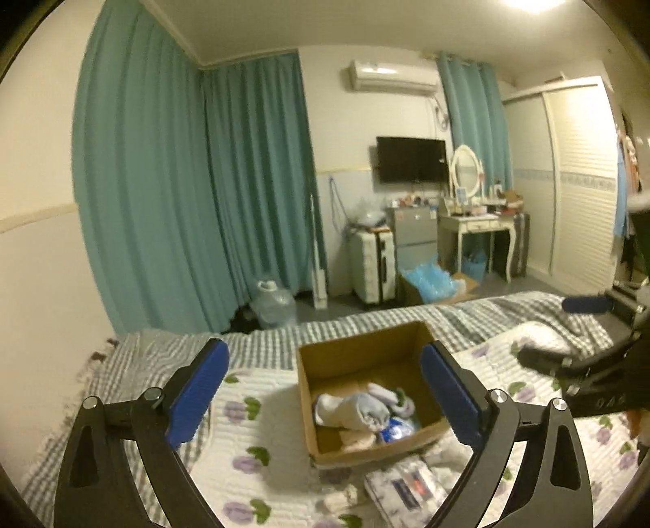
**Question:** How far off is the small fridge at x=412, y=232 from the open cardboard box at x=358, y=358? Round it.
**Answer:** 1.7 meters

**Question:** What depth would a depth sensor at the camera report for the dressing table at x=479, y=223? Round it.
**Answer:** 1.9 meters

**Question:** nearer the camera? the small fridge at x=412, y=232 or the open cardboard box at x=358, y=358
**Answer:** the open cardboard box

**Question:** Depth reading at point x=291, y=253? Round it.
**Answer:** 2.3 meters

**Question:** What depth does the camera see the bed stand teal curtains at x=252, y=171 at? Round it.
**Answer:** 2.0 meters

**Question:** From where this photo was taken, how far away is the suitcase at x=374, y=268? Round it.
**Answer:** 1.9 meters

**Question:** Which object has the greater depth, the grey checked sheet at x=276, y=345 or the blue packet at x=396, y=431?
**Answer:** the grey checked sheet

**Question:** how far away is point x=407, y=342 from the camera in this shot
Round it.
**Answer:** 0.4 meters

